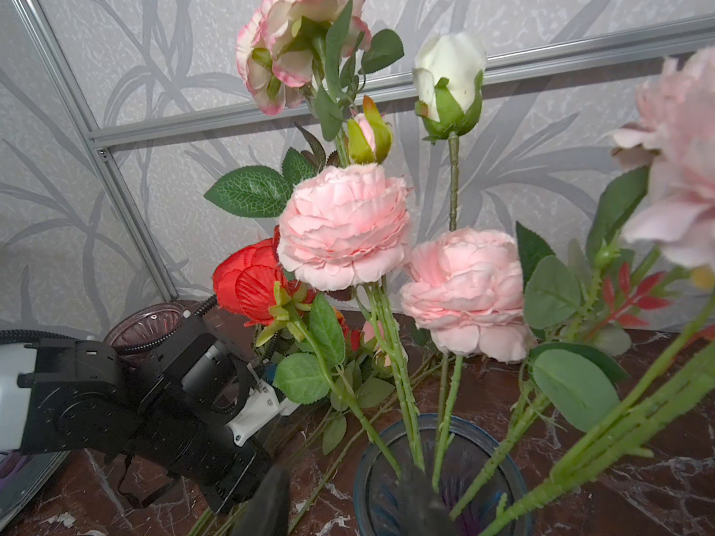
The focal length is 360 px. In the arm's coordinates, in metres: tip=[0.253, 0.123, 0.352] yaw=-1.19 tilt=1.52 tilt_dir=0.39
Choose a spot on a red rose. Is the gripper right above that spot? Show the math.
Red rose: at (245, 278)
Going straight down, the gripper lands: below the picture
Gap right in the picture ≈ -0.068 m
Gap up in the picture ≈ 0.160 m
Picture right, in the arm's axes = (cos(yaw), sin(yaw)) = (cos(-1.19), sin(-1.19)) = (0.372, -0.928)
Picture up, in the arm's axes = (-sin(yaw), cos(yaw)) = (0.928, 0.372)
Move = gap right × picture right + gap up × picture up = -0.068 × (0.372, -0.928) + 0.160 × (0.928, 0.372) = (0.123, 0.123) m
Goal = tip + move = (0.253, 0.123) + (0.123, 0.123) = (0.376, 0.246) m
Distance to move = √(0.123² + 0.123²) = 0.174 m
Lined up (within 0.02 m)? 0.174 ≥ 0.02, so no
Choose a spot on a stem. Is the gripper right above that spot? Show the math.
Stem: at (454, 136)
Going straight down, the gripper lands: below the picture
Gap right in the picture ≈ 0.090 m
Gap up in the picture ≈ 0.201 m
Picture right, in the arm's axes = (cos(yaw), sin(yaw)) = (cos(-1.19), sin(-1.19)) = (0.372, -0.928)
Picture up, in the arm's axes = (-sin(yaw), cos(yaw)) = (0.928, 0.372)
Move = gap right × picture right + gap up × picture up = 0.090 × (0.372, -0.928) + 0.201 × (0.928, 0.372) = (0.220, -0.009) m
Goal = tip + move = (0.253, 0.123) + (0.220, -0.009) = (0.473, 0.114) m
Distance to move = √(0.220² + (-0.009)²) = 0.220 m
Lined up (within 0.02 m)? 0.220 ≥ 0.02, so no
